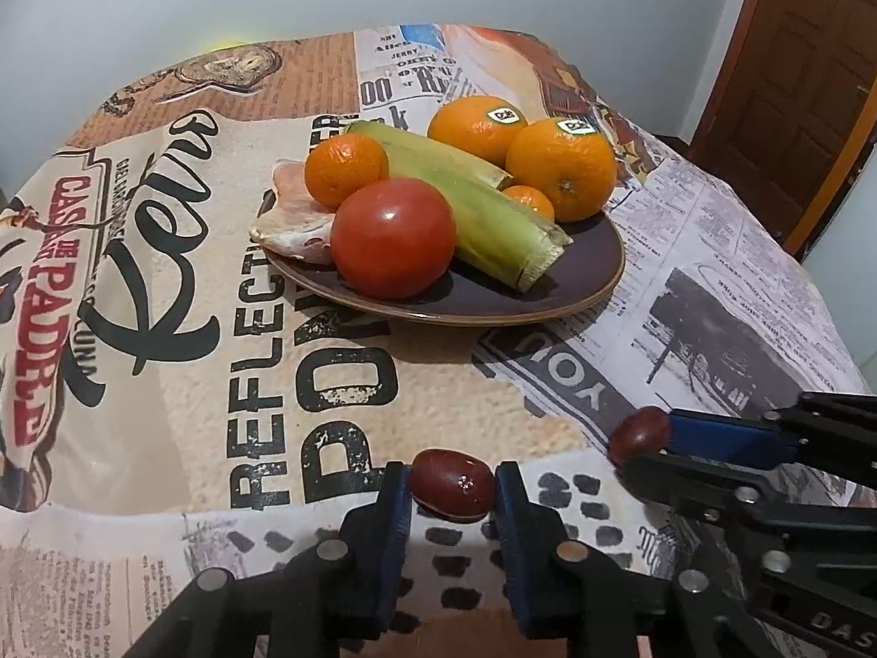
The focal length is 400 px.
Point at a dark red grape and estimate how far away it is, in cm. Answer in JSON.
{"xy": [450, 484], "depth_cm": 11.5}
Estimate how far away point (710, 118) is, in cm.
142.9
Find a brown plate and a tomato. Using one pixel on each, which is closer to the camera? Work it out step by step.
Brown plate: pixel (572, 291), depth ≈ 16.8 cm
Tomato: pixel (392, 236), depth ≈ 13.2 cm
Compare the depths: 13.2 < 16.8
Closer: tomato
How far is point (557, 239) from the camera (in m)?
0.149
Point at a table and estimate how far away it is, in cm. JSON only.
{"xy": [126, 408], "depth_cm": 12.8}
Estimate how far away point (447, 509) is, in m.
0.118
